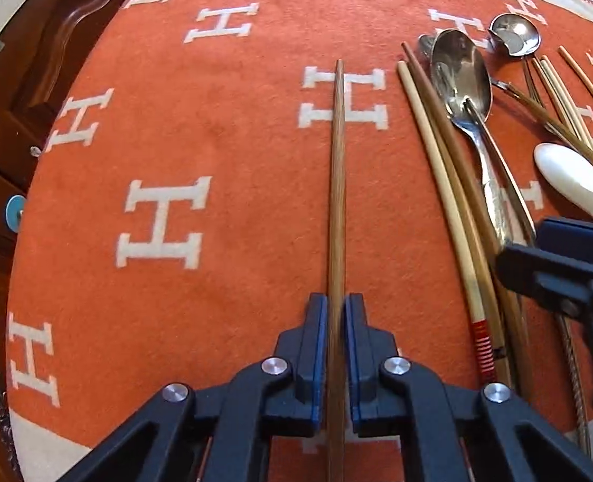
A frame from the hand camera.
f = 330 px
[INFO] the spot at pixel (540, 200) distance from lens: 5.3 in
[INFO] the spot at pixel (151, 173) depth value: 5.9 in
[INFO] depth at the spot at pixel (447, 336): 4.8 in
